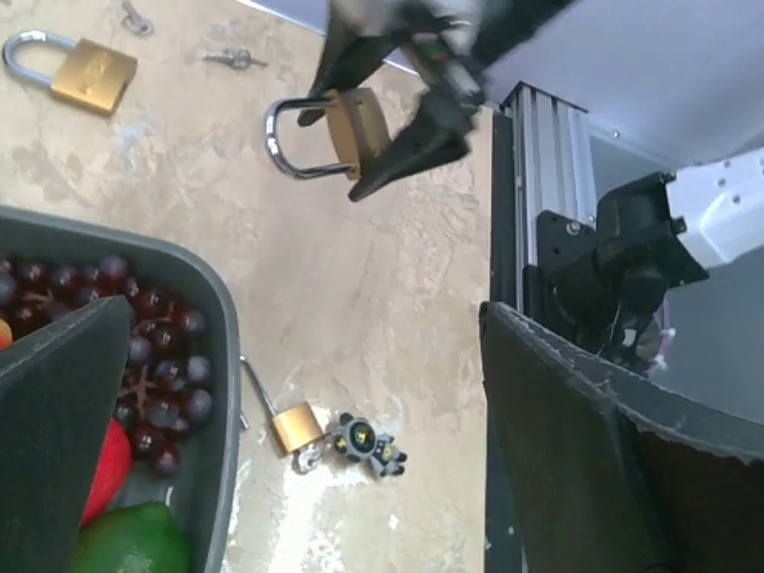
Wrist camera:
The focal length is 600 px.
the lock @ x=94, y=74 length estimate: 0.104 metres
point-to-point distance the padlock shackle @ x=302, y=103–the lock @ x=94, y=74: 0.235 metres
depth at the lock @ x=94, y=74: 0.499 metres
